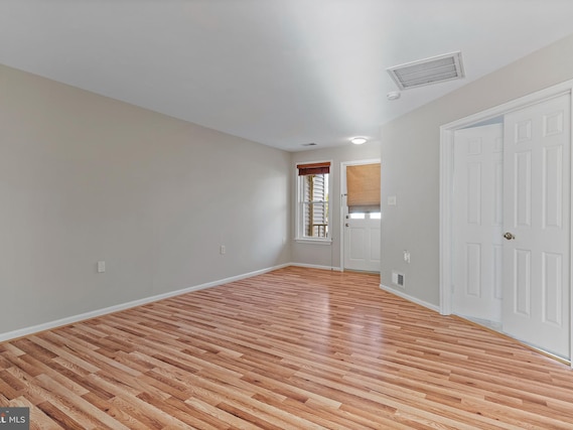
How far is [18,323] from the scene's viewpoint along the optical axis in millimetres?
2941

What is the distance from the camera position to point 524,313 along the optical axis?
2874mm

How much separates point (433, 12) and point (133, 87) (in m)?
2.90

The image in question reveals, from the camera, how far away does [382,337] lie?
9.69 ft

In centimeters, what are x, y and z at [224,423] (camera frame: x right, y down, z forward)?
(-35, 115, 173)

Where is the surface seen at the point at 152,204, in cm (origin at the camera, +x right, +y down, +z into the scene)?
(-179, -13, 418)

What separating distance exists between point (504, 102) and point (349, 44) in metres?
1.61

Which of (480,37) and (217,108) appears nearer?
(480,37)

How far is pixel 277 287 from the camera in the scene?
5.00 m

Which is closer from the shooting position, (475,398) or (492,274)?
(475,398)

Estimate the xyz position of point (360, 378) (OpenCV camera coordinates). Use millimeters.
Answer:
(515, 1145, 2221)

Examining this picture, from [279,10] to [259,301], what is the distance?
10.8 ft

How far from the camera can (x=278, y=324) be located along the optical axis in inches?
130

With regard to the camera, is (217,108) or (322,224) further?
(322,224)

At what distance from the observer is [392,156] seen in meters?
4.68

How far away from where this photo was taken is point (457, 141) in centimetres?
362

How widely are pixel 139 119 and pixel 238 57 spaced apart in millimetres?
1947

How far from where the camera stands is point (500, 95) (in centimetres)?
300

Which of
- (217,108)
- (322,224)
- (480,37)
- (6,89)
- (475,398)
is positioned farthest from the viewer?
(322,224)

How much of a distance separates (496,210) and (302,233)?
4155 mm

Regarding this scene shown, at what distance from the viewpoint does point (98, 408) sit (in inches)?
73.4

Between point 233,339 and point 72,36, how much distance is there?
9.24 feet

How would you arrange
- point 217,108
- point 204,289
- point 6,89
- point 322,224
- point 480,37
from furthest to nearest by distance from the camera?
point 322,224 → point 204,289 → point 217,108 → point 6,89 → point 480,37
